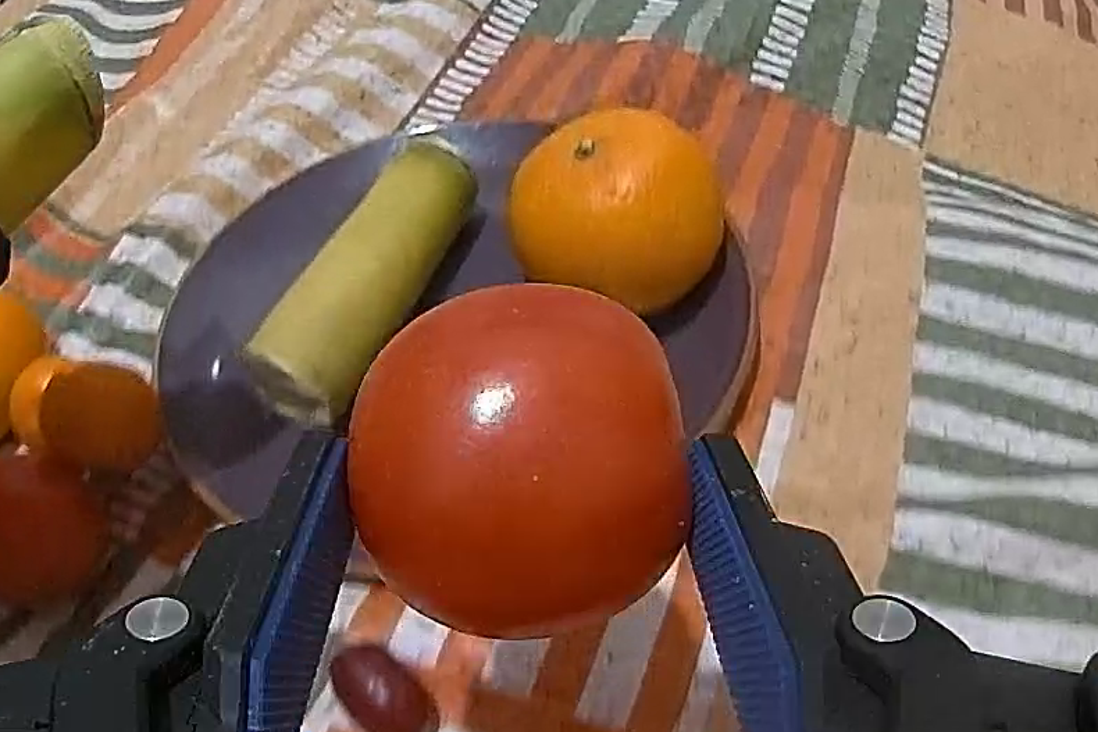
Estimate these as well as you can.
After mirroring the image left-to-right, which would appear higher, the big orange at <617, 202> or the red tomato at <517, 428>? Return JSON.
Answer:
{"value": "the big orange"}
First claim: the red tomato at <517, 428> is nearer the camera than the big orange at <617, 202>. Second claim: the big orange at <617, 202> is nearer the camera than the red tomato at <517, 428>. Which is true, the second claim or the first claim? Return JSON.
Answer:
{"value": "the first claim"}
